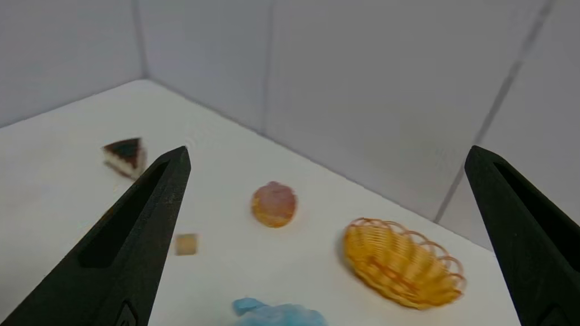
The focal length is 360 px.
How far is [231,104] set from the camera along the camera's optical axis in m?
0.831

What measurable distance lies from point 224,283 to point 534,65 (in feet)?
1.653

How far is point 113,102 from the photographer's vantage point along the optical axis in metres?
0.859

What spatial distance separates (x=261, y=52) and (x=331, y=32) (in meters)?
0.161

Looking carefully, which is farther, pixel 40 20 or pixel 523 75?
pixel 40 20

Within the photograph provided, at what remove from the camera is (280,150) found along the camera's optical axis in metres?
0.775

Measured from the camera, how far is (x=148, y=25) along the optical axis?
0.873m

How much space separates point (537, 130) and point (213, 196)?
0.513m

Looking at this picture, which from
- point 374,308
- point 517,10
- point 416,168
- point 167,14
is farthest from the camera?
point 167,14

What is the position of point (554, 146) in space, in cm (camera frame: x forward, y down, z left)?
(48.0, -2.2, -35.6)

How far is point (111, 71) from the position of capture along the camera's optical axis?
0.899 m

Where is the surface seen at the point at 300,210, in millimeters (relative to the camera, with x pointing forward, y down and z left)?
(647, 85, -20)

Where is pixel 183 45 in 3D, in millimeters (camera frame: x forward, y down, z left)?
(832, -267, 241)

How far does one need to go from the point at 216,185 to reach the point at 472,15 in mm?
484

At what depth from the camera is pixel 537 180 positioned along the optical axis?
0.511m

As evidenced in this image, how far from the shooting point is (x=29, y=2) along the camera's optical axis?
69.8 centimetres

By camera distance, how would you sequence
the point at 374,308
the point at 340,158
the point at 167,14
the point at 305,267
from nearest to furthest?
1. the point at 374,308
2. the point at 305,267
3. the point at 340,158
4. the point at 167,14

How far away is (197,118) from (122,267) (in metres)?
0.800

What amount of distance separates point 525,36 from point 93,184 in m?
0.697

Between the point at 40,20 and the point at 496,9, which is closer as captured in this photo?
the point at 496,9

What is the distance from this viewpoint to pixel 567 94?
44.6 centimetres

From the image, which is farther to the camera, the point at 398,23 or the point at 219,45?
the point at 219,45

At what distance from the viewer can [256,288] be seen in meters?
0.516
